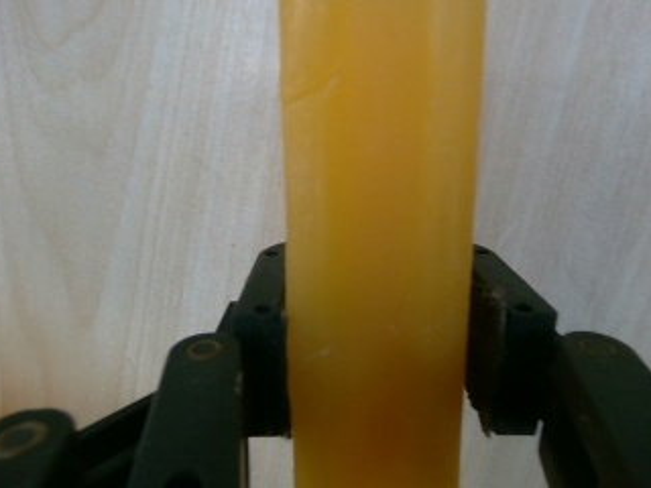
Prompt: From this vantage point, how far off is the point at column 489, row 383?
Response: 7.7 cm.

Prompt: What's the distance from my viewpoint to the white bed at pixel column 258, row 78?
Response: Can't see any white bed.

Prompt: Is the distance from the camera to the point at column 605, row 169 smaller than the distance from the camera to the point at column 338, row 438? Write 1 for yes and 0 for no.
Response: 0

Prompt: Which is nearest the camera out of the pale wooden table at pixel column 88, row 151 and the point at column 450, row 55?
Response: The point at column 450, row 55.

